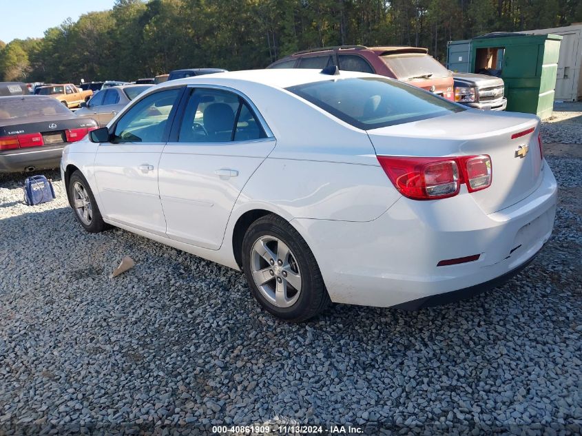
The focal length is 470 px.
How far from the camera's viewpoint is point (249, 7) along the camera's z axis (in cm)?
5550

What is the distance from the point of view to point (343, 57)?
8367 millimetres

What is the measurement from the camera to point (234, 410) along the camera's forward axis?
2.49 meters

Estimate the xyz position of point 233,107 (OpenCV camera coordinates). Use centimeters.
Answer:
(-43, -81, 345)

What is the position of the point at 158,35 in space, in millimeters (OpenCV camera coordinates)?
(-19345, -26562, 68125)

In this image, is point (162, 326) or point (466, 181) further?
point (162, 326)

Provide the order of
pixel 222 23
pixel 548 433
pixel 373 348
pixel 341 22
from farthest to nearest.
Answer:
pixel 222 23 → pixel 341 22 → pixel 373 348 → pixel 548 433

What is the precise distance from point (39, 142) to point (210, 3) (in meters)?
61.8

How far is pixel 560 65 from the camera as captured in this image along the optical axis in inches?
609

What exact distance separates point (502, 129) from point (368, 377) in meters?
1.60

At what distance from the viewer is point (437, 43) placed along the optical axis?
39188 millimetres

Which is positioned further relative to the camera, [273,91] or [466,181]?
[273,91]

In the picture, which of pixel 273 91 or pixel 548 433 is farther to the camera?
pixel 273 91

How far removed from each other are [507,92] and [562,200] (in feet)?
25.2

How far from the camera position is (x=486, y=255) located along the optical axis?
99.2 inches

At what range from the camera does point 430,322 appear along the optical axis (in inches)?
123

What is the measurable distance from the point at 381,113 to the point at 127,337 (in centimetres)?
232

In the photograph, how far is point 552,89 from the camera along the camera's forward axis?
11961mm

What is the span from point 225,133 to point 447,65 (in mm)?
13341

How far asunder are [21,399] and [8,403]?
0.21 feet

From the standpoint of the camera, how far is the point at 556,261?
3793mm

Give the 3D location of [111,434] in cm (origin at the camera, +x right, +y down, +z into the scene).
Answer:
(-92, 111, 240)

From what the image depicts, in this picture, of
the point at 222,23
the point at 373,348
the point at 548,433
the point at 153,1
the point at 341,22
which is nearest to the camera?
the point at 548,433
